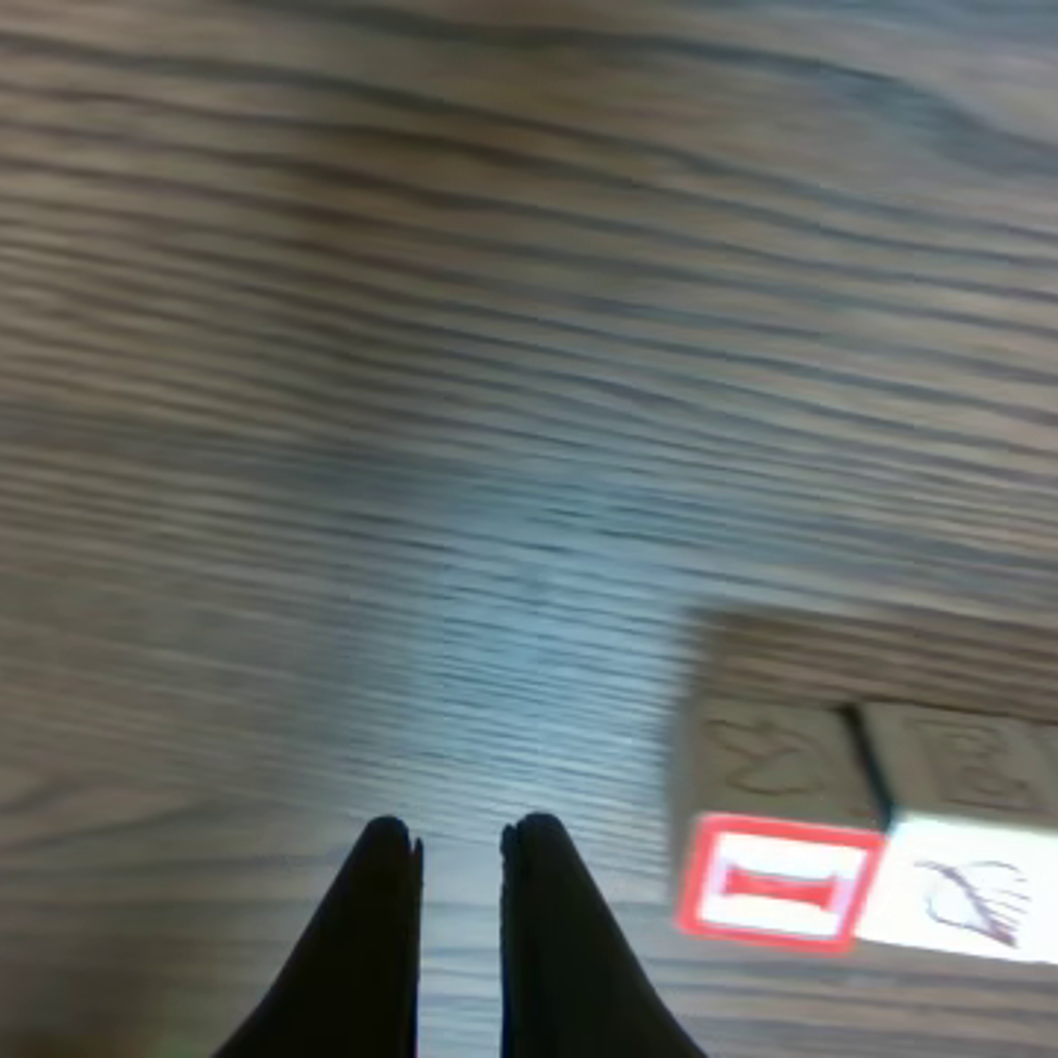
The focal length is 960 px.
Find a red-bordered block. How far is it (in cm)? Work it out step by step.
Location: (780, 877)
Opposite edges: (688, 870), (866, 895)
Apparent span = sqrt((866 - 688)^2 + (895 - 870)^2) = 180 px
Actual span ≈ 2.9 cm
Distance = focal length * actual span / apparent span = 960 * 2.9 / 180 = 15.5 cm
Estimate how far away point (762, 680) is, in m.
0.175
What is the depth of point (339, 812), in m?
0.207
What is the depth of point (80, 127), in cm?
14.4
